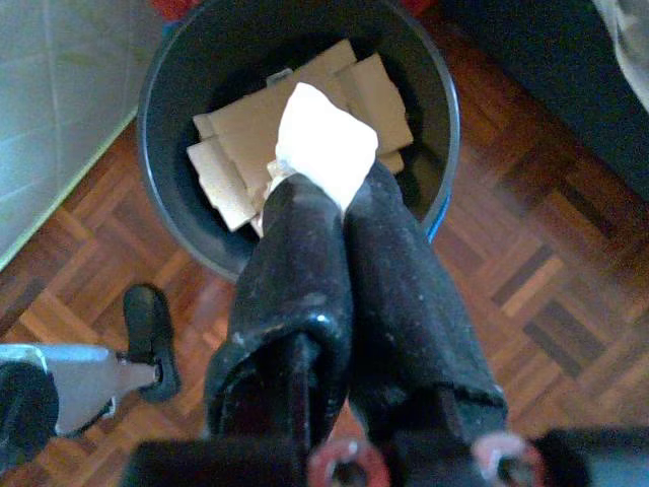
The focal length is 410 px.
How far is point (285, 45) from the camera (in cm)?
44.2
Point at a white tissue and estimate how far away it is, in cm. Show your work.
Pixel: (328, 146)
Edge pixels: (278, 134), (372, 163)
Size in the image = √((372 - 278)² + (163 - 134)²) = 98 px
Actual size ≈ 2.0 cm
Distance from the camera = focal length · actual size / size in the image = 410 · 2.0 / 98 = 8.4 cm
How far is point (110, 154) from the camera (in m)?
0.670
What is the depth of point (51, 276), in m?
0.697
